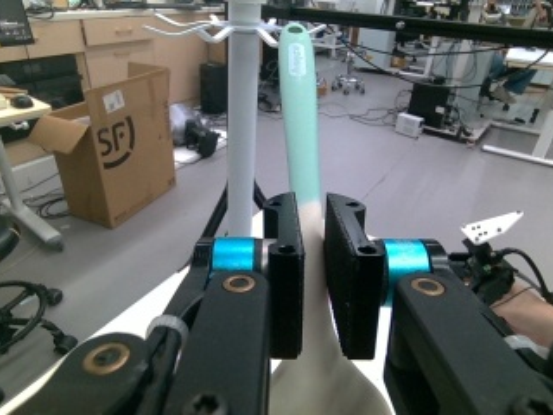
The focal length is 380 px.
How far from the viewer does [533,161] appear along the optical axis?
2.825 m

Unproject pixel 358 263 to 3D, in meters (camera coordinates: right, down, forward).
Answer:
(0.017, 0.011, 0.076)

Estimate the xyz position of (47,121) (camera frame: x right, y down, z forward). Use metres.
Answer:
(-0.963, -0.360, 1.564)

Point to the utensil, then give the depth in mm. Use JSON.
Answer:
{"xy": [299, 111], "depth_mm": 129}

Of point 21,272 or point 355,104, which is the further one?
point 355,104

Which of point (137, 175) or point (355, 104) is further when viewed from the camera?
point (355, 104)

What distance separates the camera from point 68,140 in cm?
151.1

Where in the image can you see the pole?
(244, 130)

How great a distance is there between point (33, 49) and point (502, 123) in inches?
150.55

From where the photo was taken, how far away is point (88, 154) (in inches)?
63.85

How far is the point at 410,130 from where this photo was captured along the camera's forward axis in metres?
3.156

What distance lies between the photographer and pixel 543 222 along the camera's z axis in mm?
2087

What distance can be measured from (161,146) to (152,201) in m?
0.305

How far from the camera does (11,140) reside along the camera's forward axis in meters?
2.238

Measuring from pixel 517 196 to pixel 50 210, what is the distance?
106.61 inches

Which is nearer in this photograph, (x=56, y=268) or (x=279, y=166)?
(x=56, y=268)

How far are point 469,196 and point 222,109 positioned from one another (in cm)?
211.6

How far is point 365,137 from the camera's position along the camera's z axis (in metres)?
3.092

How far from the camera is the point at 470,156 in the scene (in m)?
2.873
